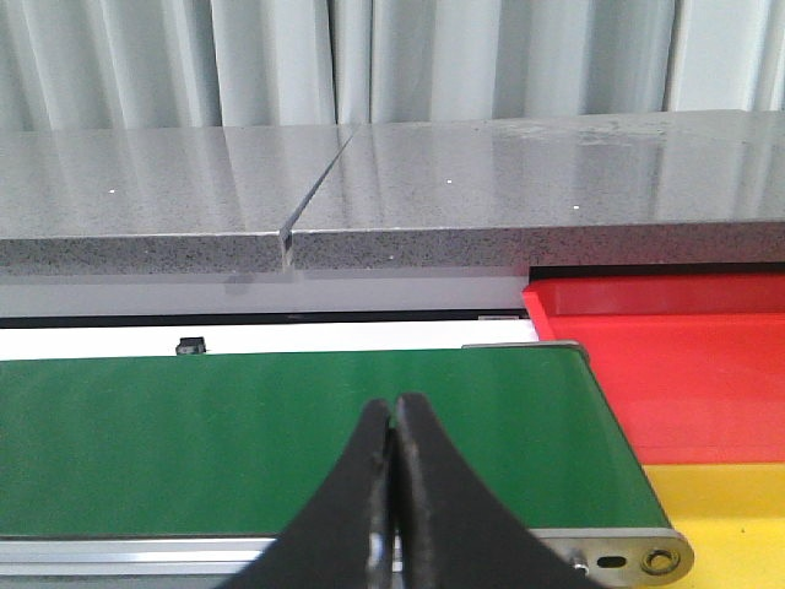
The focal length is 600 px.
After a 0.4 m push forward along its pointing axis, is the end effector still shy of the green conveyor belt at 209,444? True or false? False
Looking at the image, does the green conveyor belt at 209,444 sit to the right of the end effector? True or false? False
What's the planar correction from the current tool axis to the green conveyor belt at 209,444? Left 0.097 m and down 0.118 m
